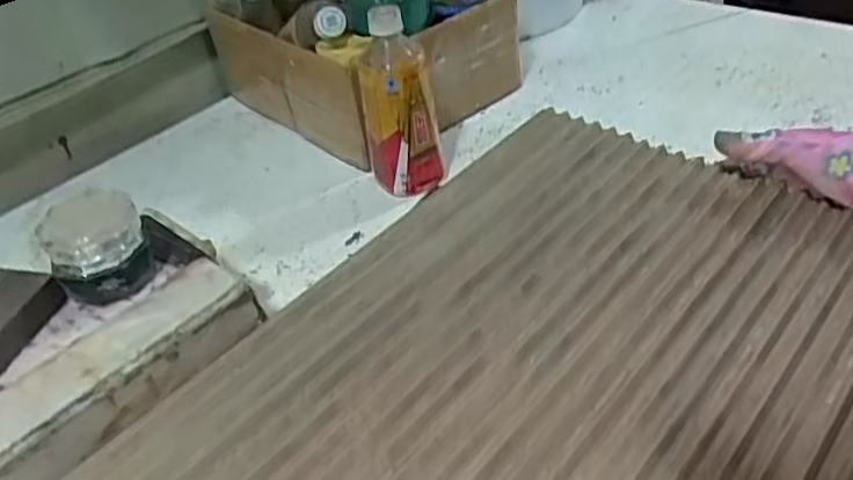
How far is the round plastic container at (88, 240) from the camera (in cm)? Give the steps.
Edges: (74, 194), (119, 300)
True size ~ 8.1 cm
Size in pixels = sqrt((119 - 74)**2 + (300 - 194)**2) = 115 px
Focal length ~ 740 px
Distance from the camera = focal length * true size / size in pixels = 740 * 8.1 / 115 = 52.1 cm
